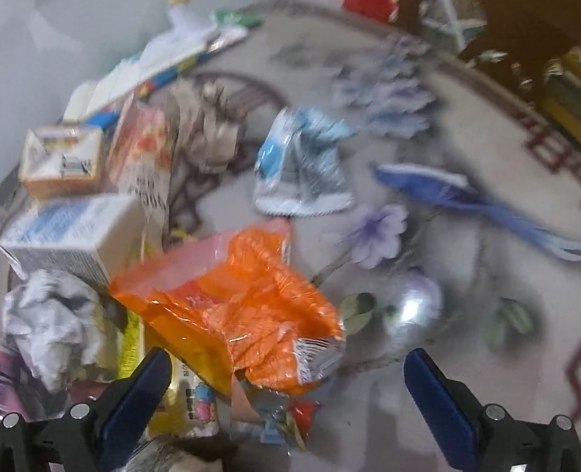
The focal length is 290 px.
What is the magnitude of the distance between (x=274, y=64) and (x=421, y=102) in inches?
7.35

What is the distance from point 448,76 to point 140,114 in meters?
0.33

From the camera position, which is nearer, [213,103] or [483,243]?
[483,243]

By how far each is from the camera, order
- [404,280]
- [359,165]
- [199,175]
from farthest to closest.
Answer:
[199,175], [359,165], [404,280]

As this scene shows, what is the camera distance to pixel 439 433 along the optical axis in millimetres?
69

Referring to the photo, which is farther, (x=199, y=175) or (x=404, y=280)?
(x=199, y=175)

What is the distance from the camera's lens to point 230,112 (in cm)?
20.5

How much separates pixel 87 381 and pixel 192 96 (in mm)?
197

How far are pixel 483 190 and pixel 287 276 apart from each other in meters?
0.17

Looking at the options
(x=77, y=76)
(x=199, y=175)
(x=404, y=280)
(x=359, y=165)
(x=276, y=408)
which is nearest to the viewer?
(x=276, y=408)

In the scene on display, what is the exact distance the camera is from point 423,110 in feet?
0.77

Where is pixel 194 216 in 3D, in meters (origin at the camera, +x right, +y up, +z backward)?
(-0.075, 0.017, -0.218)

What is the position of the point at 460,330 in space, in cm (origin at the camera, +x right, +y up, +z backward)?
(10.2, -5.3, -14.2)

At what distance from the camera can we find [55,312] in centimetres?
10.9

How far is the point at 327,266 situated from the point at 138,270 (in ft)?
0.36

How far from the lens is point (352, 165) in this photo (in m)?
0.21

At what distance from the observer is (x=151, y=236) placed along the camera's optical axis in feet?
0.55

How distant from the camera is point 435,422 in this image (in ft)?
0.24

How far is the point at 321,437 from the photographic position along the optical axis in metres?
0.13

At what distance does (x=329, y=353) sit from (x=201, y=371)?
61 millimetres

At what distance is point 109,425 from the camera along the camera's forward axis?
0.05 meters

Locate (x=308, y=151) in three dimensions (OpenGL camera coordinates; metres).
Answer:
(0.012, 0.056, -0.184)

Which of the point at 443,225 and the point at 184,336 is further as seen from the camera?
the point at 443,225
